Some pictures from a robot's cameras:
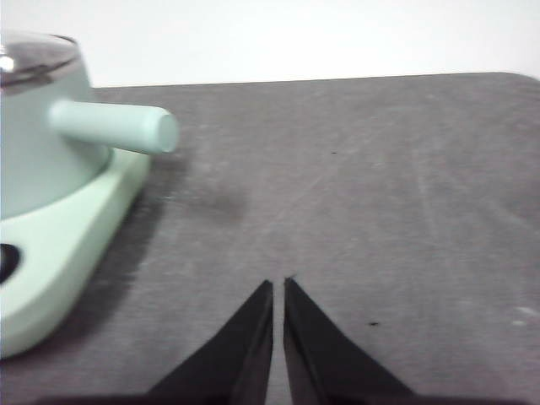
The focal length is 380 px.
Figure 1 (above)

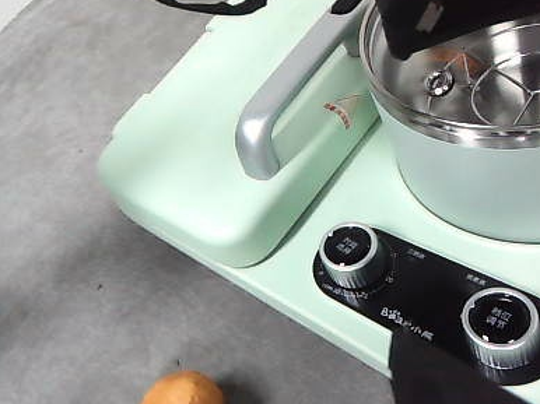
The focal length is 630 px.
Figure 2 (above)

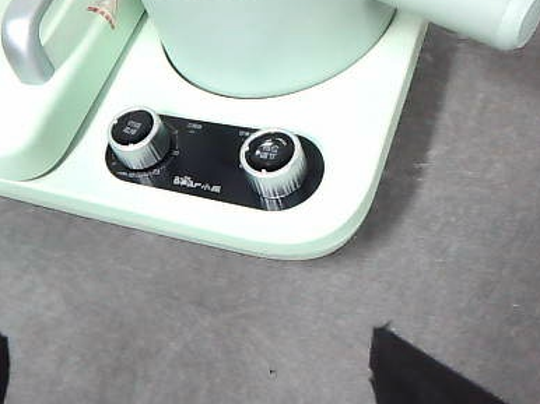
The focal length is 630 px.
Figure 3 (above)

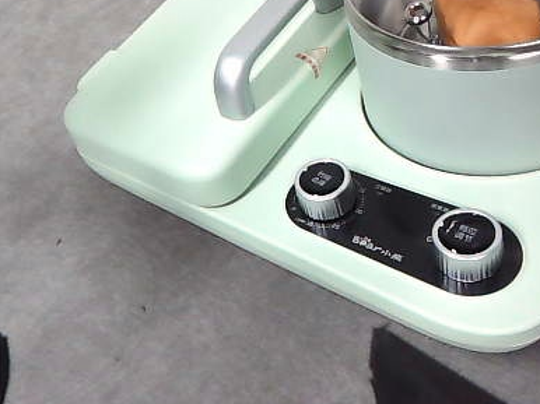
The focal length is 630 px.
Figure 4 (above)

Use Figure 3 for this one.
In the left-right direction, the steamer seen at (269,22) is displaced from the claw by 4 cm to the right.
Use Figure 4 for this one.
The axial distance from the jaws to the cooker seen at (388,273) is 20 cm.
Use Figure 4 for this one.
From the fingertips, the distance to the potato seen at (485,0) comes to 29 cm.
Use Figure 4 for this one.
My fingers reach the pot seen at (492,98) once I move 15 cm to the right, 1 cm up and 21 cm forward.
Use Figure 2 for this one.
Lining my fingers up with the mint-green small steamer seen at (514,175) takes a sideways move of 15 cm to the right.
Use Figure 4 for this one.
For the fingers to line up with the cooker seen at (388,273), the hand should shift 11 cm to the right.
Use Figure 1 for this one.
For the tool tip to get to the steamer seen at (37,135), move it 16 cm to the left, 2 cm up and 15 cm forward.
